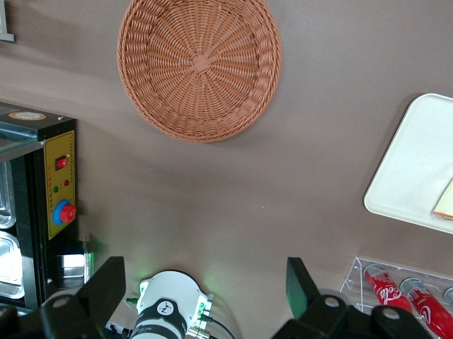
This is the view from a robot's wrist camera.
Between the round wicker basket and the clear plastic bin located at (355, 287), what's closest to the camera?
The round wicker basket
